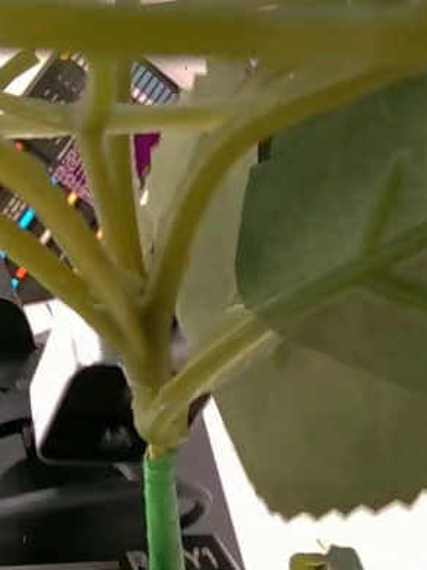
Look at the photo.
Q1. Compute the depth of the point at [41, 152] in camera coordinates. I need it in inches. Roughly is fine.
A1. 74

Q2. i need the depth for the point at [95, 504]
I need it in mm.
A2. 162

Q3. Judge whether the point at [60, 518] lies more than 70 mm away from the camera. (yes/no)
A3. yes

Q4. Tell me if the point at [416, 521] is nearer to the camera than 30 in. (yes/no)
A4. yes

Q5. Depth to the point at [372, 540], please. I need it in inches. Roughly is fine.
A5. 23

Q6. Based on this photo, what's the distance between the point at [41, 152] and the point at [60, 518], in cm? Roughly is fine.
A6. 187

